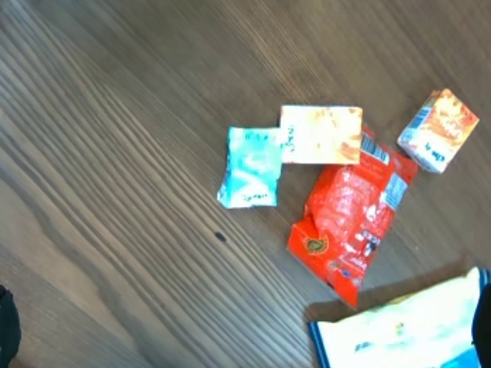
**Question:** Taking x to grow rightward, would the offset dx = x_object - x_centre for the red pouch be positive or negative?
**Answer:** Positive.

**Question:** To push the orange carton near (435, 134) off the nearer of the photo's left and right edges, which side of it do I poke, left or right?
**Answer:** Left.

